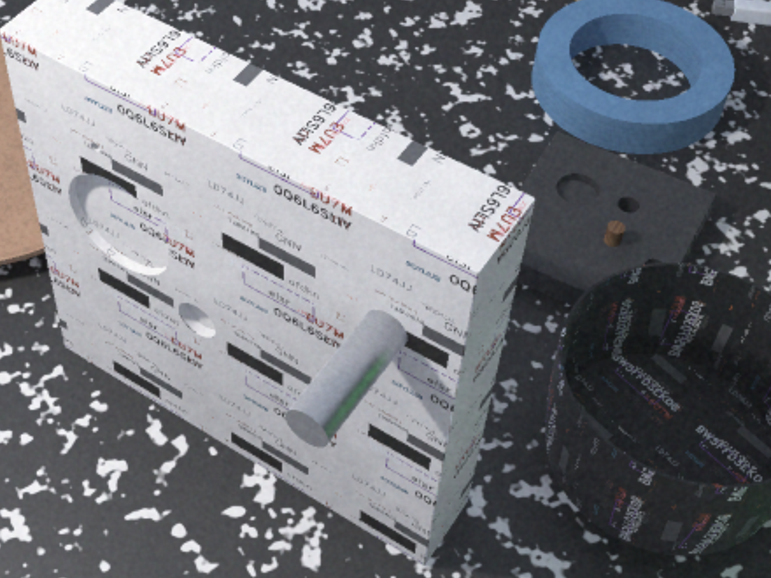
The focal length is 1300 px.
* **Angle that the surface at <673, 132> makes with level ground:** 90 degrees
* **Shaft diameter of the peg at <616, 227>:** 0.009m
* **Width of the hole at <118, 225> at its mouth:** 0.053m
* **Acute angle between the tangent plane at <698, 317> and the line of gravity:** 3 degrees
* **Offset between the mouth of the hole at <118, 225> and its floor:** 0.004m
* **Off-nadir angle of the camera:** 39 degrees
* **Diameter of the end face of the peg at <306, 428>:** 0.018m
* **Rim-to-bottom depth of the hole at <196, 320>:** 0.005m
